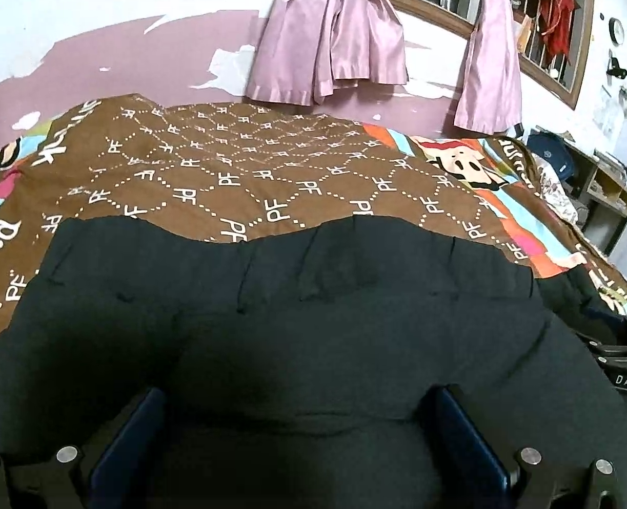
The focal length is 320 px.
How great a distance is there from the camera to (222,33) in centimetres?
72.5

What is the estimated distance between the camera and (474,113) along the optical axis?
3.269 ft

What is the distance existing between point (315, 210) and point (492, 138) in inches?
40.39

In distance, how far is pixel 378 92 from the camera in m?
0.96

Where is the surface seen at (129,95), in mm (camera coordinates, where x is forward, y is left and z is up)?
(592, 427, 401)

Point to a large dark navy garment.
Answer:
(284, 311)

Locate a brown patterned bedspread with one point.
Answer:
(243, 168)

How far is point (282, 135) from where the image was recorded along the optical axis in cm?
66.6

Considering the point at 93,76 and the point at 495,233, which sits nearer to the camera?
the point at 495,233

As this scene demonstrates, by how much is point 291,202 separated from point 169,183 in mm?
147

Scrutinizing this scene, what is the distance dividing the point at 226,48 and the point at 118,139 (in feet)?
1.64

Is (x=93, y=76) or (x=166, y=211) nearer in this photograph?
(x=166, y=211)

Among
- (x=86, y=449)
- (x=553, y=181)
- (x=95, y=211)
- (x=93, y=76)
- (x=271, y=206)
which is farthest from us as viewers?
(x=553, y=181)

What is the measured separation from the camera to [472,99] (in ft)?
3.19

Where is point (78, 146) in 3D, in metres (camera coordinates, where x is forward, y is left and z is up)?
(0.443, 0.430, 0.221)

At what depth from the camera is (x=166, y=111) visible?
2.022 feet

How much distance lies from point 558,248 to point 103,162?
38.10 inches

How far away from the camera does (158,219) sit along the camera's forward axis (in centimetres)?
27.6

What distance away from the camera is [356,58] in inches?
31.11
